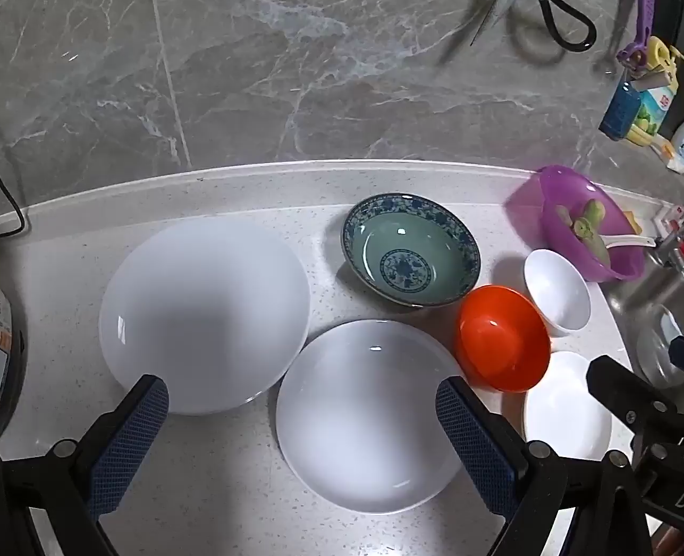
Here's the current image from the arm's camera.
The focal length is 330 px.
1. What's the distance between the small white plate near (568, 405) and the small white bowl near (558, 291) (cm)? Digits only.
14.7
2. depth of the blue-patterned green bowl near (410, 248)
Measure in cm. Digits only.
37.7
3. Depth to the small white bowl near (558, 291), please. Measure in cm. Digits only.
36.9
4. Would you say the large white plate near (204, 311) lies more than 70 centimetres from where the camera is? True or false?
false
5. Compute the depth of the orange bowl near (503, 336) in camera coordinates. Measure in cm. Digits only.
32.6
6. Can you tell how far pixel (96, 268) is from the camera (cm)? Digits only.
32.1
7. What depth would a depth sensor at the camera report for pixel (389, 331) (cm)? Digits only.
30.5
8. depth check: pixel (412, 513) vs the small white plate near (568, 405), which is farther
small white plate near (568, 405)
